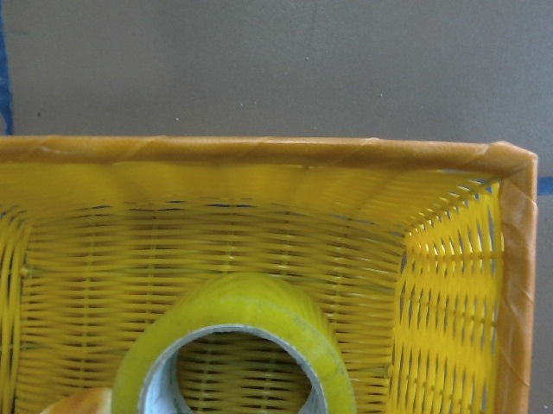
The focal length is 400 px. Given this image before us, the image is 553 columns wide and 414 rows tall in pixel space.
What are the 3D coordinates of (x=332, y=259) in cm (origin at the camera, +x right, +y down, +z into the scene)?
(3.0, 3.0, 22.2)

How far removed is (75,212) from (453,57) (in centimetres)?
23.0

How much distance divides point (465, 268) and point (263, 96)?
5.56 inches

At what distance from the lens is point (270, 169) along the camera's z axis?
0.18 meters

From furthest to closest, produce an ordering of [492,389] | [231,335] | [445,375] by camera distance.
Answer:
[231,335] → [445,375] → [492,389]

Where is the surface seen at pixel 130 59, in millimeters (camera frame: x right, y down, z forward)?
(-87, -86, 235)

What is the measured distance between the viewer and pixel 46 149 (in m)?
0.17

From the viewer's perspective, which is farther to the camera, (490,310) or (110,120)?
(110,120)

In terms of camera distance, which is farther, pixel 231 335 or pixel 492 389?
pixel 231 335

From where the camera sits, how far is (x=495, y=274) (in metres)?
0.17

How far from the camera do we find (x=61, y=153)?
0.17 metres

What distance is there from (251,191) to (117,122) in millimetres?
95

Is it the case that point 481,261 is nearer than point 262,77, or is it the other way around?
point 481,261

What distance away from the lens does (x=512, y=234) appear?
0.541 ft

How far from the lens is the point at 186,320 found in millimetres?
173

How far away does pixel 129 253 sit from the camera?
22.5 centimetres

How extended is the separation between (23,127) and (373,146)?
0.20 meters

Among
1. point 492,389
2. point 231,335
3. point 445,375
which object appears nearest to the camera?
point 492,389

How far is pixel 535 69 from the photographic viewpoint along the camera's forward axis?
22.6 cm

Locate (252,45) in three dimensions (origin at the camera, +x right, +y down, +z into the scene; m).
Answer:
(-0.014, -0.093, 0.232)

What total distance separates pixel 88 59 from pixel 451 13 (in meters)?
0.21

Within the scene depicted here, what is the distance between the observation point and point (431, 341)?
0.657 feet

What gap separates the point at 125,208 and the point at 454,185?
0.17 meters
